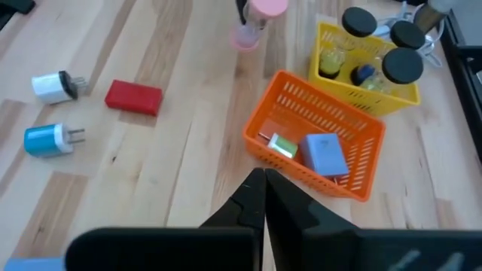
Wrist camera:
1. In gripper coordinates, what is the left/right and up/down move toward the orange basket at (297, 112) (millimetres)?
The in-plane displacement from the gripper axis to the orange basket at (297, 112) amounts to 69 mm to the right and 34 mm down.
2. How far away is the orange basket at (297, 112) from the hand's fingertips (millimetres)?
It's 258 mm.
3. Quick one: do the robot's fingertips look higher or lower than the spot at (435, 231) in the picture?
The robot's fingertips are higher in the picture.
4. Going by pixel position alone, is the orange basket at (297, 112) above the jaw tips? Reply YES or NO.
YES.
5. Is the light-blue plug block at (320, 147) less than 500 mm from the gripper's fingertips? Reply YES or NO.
YES
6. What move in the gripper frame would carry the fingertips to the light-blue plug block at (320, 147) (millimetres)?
Move 89 mm to the right, 64 mm down and 188 mm forward.
